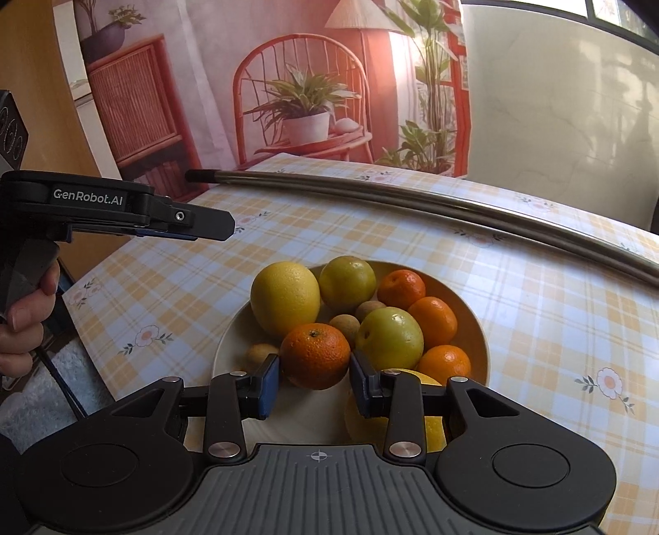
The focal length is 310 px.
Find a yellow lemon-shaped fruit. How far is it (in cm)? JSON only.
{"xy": [284, 296], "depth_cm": 22.6}
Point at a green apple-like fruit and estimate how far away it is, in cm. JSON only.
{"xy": [390, 337], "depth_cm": 18.6}
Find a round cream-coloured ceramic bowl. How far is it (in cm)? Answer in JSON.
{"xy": [305, 417], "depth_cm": 19.9}
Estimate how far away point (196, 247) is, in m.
0.409
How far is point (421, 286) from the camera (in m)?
0.236
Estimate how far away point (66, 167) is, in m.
0.788
